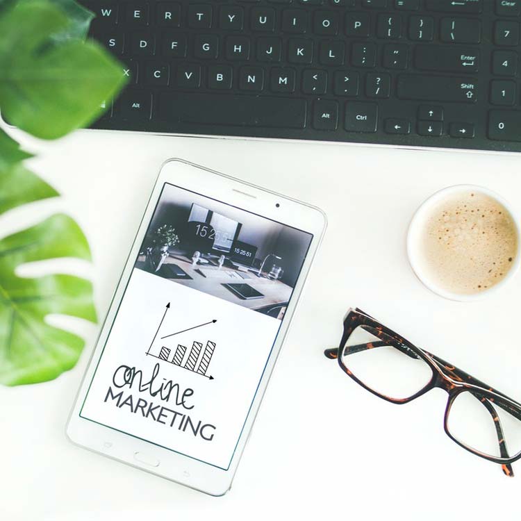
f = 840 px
In camera coordinates, the ctrl key at [360, 117] has a depth of 19.8 inches.
The estimated depth of the white tablet at [194, 326] from the camera is 20.6 inches.
The photo places the keyboard key at [233, 110] at a depth of 20.0 inches.
